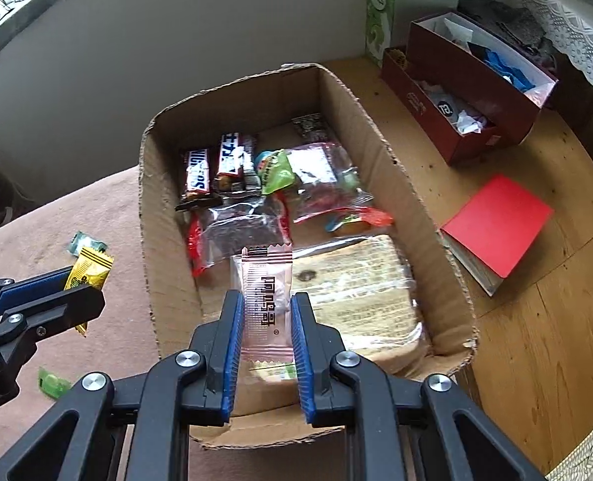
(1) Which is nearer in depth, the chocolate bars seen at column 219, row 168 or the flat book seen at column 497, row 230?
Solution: the chocolate bars
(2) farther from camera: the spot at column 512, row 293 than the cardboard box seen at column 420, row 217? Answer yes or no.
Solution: yes
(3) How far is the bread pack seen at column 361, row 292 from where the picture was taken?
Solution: 17.9 cm
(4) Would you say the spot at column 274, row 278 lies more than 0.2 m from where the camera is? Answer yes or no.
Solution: no
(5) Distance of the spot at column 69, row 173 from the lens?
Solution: 72.6 cm
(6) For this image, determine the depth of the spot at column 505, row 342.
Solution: 41.1 cm
